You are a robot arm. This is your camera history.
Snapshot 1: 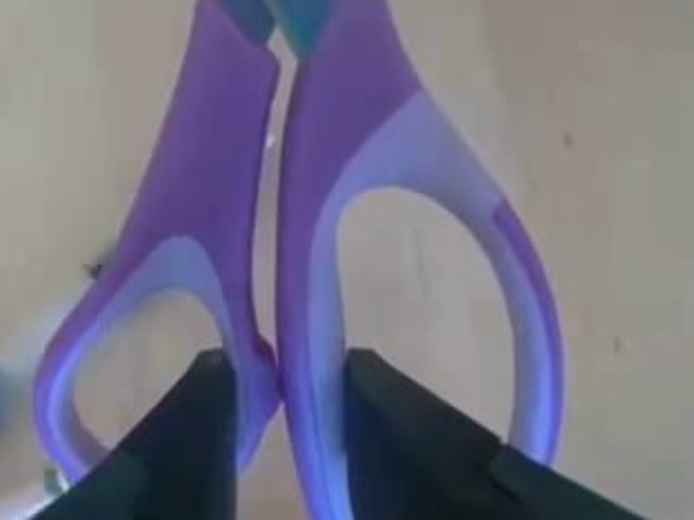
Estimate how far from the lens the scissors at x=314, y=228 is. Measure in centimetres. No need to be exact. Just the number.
9
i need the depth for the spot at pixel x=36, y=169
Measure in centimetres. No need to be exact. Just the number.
16
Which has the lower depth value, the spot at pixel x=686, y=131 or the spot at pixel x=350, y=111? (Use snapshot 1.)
spot at pixel x=350, y=111
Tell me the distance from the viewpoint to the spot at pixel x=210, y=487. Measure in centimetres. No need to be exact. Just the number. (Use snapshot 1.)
7
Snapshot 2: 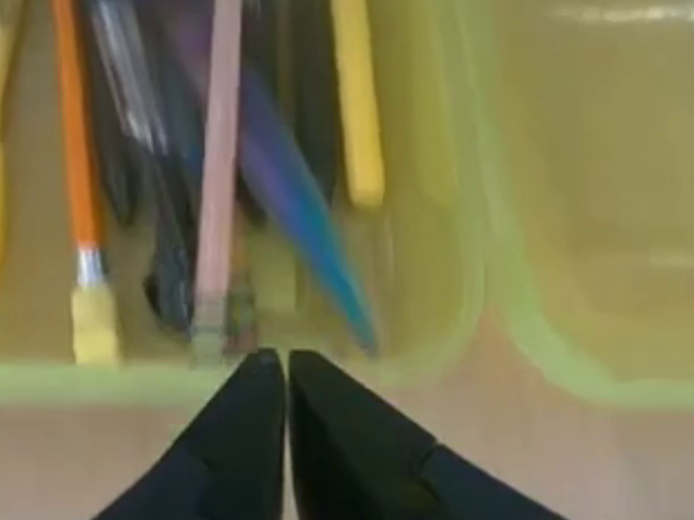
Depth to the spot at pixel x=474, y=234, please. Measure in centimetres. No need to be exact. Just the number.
18
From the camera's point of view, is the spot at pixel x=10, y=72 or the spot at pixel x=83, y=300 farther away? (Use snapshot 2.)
spot at pixel x=10, y=72
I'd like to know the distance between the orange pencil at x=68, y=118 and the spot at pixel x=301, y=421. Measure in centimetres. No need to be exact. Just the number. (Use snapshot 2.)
12
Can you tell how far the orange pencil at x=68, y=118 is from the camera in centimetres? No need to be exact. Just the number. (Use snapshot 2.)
17
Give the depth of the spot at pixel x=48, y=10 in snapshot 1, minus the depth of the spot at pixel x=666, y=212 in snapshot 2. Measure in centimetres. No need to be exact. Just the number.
-3
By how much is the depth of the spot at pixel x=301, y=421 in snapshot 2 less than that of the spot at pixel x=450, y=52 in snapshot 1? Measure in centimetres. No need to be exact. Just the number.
9
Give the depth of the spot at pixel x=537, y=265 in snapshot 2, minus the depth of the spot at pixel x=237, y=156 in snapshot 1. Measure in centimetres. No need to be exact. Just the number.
10
